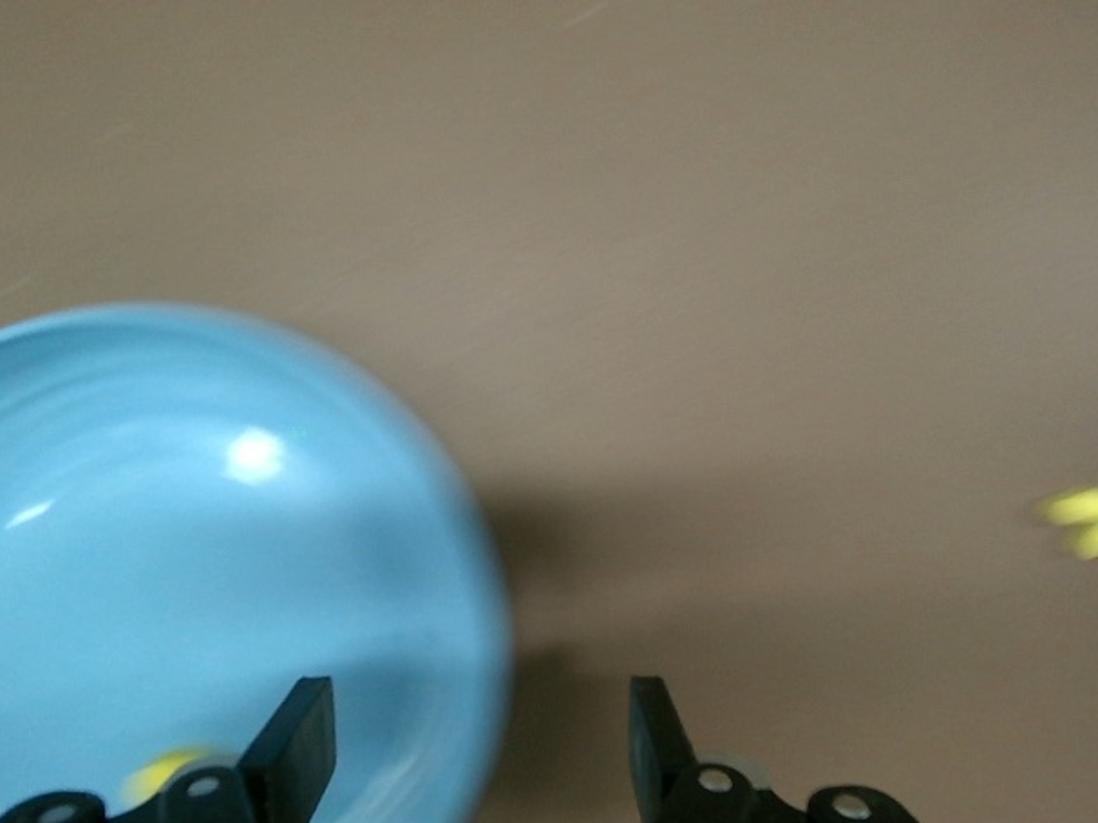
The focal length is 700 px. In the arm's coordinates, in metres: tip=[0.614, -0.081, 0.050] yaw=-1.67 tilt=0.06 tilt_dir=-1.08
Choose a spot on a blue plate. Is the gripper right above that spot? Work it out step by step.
Blue plate: pixel (158, 541)
Where the gripper would land: (482, 650)
Gap right in the image ≈ -0.098 m
Gap up in the image ≈ 0.031 m
Image right, in the arm's axes = (cos(yaw), sin(yaw)) = (cos(-1.67), sin(-1.67)) = (-0.099, -0.995)
Image up, in the arm's axes = (-sin(yaw), cos(yaw)) = (0.995, -0.099)
Move = gap right * image right + gap up * image up = -0.098 * (-0.099, -0.995) + 0.031 * (0.995, -0.099) = (0.041, 0.094) m
Goal = tip + move = (0.614, -0.081) + (0.041, 0.094) = (0.655, 0.013) m
Length of the move = sqrt(0.041^2 + 0.094^2) = 0.103 m
Lined up (within 0.02 m)? 0.103 >= 0.02, so no
